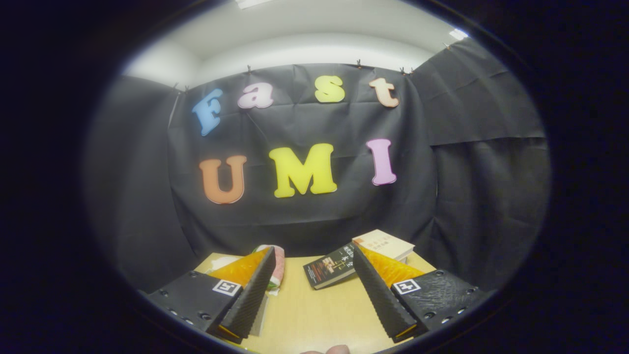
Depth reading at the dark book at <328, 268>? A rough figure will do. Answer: About 22 in
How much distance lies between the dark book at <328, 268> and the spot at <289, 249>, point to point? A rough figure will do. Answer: About 15 in
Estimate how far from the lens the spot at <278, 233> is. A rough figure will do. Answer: About 33 in
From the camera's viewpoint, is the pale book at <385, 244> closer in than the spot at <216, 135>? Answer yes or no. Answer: Yes
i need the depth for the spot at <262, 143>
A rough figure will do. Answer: About 33 in
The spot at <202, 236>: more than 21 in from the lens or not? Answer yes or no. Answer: Yes
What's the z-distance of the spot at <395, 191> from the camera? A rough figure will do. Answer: About 35 in
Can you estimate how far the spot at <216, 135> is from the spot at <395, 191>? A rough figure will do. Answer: About 47 in
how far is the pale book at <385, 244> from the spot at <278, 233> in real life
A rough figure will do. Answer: About 23 in
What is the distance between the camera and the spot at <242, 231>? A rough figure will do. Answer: About 32 in
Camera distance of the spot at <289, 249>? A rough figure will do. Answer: About 33 in
